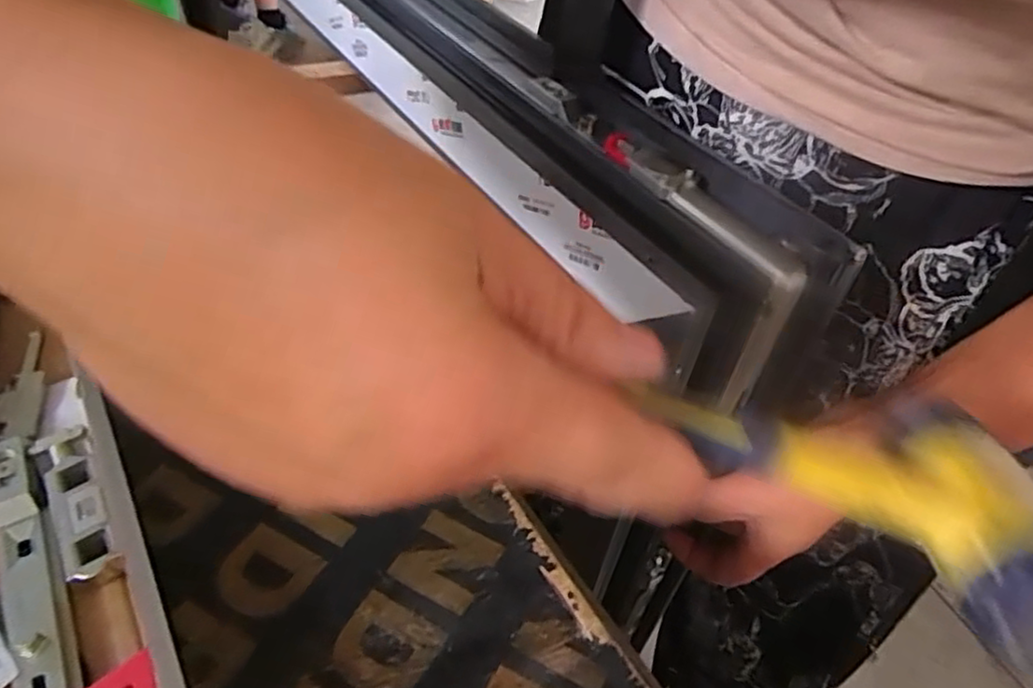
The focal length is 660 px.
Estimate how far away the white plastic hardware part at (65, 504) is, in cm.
23.8
